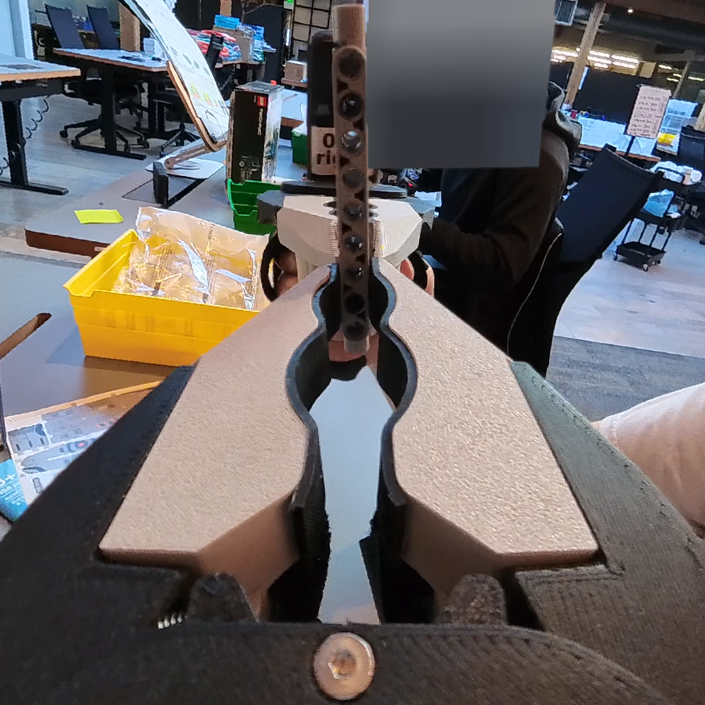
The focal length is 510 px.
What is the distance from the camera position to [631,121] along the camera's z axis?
11.191 ft

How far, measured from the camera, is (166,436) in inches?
3.25

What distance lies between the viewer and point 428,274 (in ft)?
0.92

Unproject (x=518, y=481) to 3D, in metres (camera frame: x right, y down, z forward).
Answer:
(0.024, 0.018, 0.074)

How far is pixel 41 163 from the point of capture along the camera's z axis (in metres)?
3.65

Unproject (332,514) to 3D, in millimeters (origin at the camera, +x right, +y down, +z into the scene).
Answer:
(-18, 151, 503)

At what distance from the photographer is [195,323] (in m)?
0.62

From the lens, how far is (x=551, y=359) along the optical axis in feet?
7.72

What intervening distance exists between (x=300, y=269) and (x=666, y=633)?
174 mm

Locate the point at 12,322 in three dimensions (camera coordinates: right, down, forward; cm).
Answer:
(-45.7, -4.8, 68.9)

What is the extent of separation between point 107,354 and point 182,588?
648 millimetres

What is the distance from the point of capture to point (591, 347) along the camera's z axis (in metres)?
2.53

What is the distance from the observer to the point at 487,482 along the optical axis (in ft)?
0.24

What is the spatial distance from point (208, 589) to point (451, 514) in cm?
3.2

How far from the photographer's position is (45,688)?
0.177 ft
